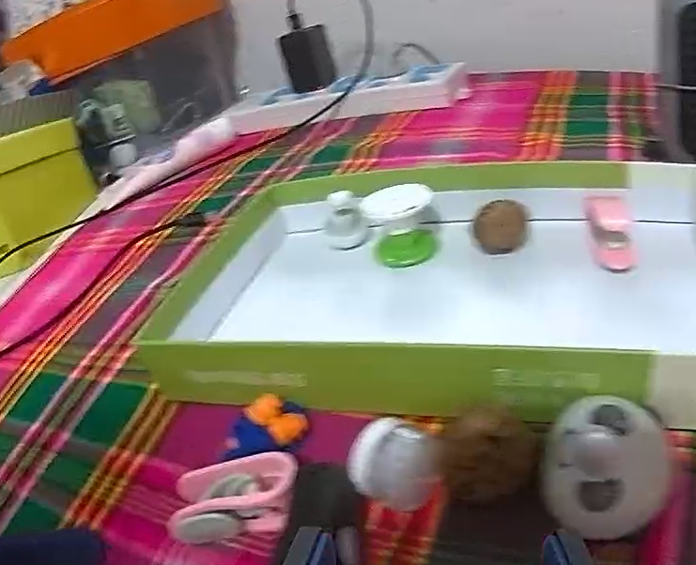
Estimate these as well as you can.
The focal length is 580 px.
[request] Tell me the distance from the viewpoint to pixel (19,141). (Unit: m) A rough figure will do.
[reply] 0.48 metres.
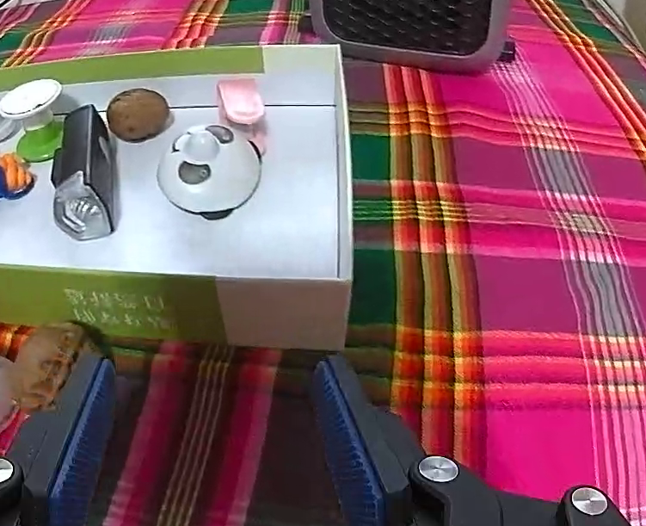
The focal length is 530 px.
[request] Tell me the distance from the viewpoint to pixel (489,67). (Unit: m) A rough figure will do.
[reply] 0.28 metres.
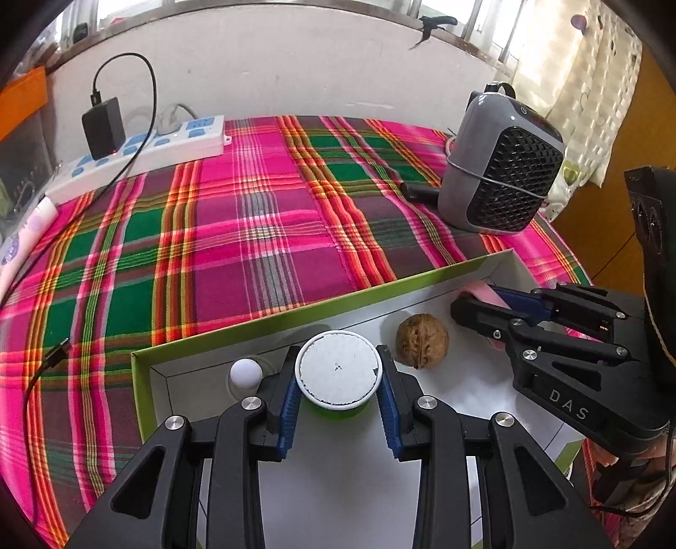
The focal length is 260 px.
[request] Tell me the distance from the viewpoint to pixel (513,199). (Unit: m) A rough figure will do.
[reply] 0.18 metres.
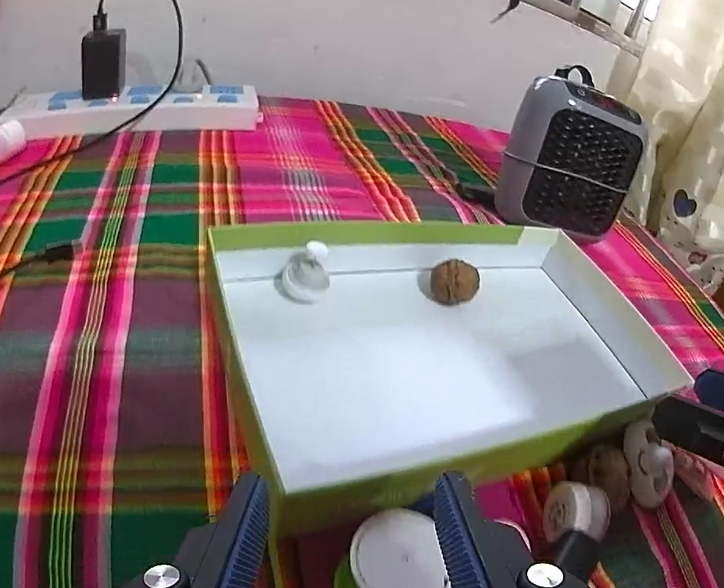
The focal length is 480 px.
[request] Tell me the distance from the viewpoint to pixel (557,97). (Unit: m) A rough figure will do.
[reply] 0.32 metres.
